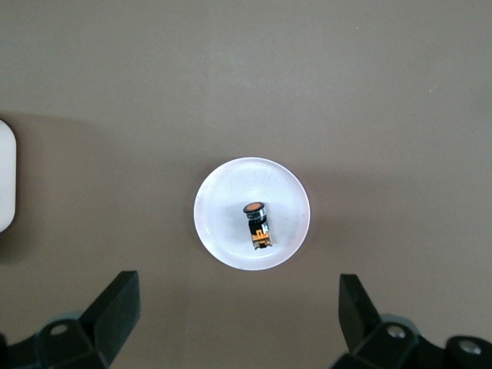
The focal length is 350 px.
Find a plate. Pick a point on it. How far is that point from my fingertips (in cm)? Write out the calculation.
Where the fingertips would meet: pixel (242, 282), depth ≈ 16.4 cm
Plate: pixel (243, 181), depth ≈ 55.8 cm
Ahead = object depth − fingertip depth = 55.8 − 16.4 = 39.4 cm
Right of the fingertips ≈ -2.4 cm
Down from the fingertips ≈ -2.0 cm
Straight-line distance = √(ahead² + right² + down²) = √(39.4² + (-2.4)² + (-2.0)²) = 39.5 cm
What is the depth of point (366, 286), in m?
0.578
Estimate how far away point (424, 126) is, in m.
0.545
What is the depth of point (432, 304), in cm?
57.8
